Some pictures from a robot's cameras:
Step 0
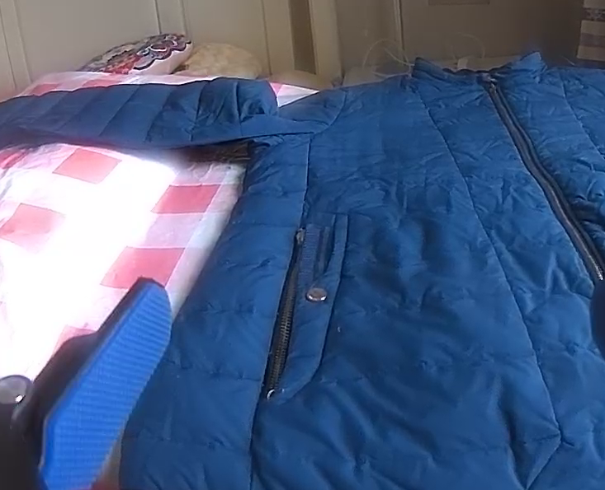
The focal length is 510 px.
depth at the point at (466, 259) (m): 0.307
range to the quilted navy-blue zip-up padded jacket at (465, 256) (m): 0.311
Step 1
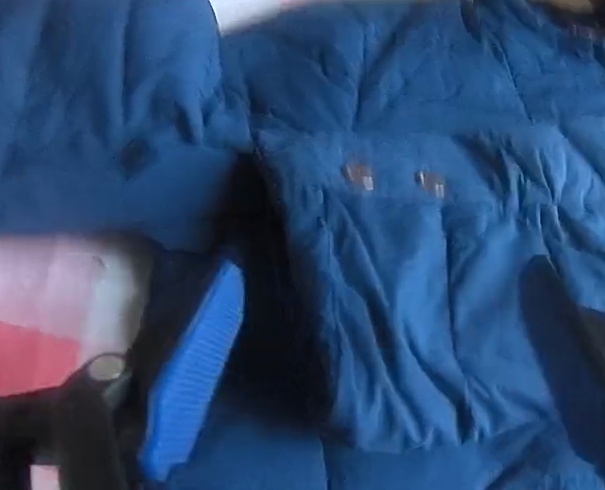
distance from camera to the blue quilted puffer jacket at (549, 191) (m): 0.220
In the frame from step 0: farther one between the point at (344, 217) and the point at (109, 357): point at (344, 217)
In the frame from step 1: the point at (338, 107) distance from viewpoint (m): 0.238
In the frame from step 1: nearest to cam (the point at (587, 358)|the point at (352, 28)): point at (587, 358)
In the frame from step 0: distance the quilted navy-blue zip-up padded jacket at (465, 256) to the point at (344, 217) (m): 0.106
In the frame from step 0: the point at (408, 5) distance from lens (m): 1.246
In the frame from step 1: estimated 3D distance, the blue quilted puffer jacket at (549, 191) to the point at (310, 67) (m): 0.136
